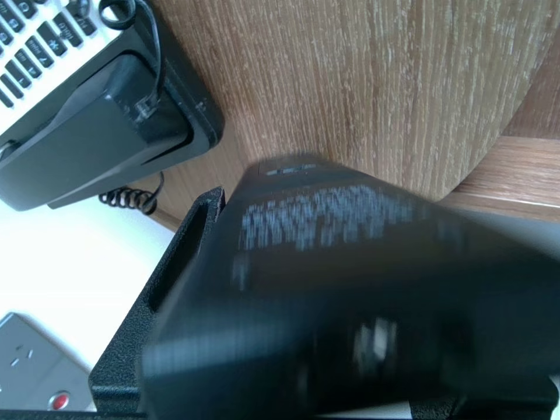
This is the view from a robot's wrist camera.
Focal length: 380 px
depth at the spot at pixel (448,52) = 6 in
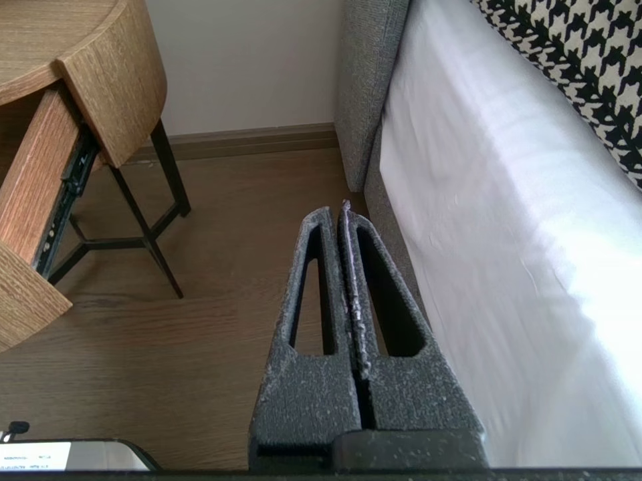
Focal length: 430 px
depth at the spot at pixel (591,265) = 12 in
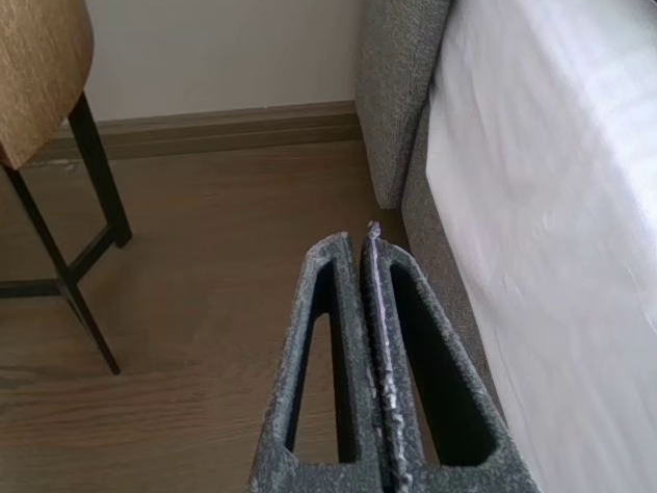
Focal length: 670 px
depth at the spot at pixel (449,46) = 25 in
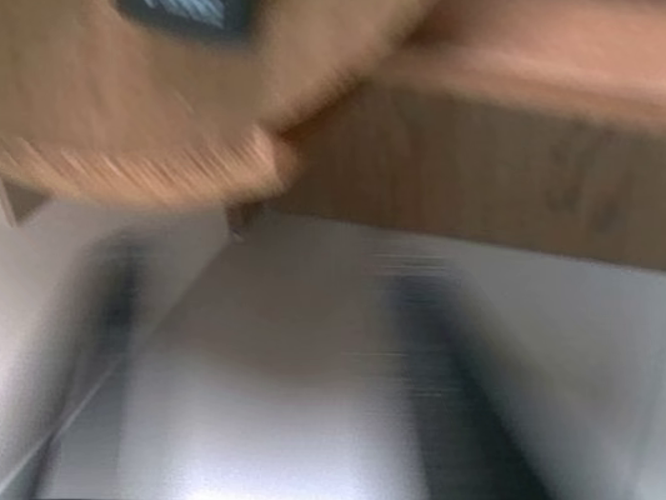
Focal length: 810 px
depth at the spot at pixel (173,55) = 12 in
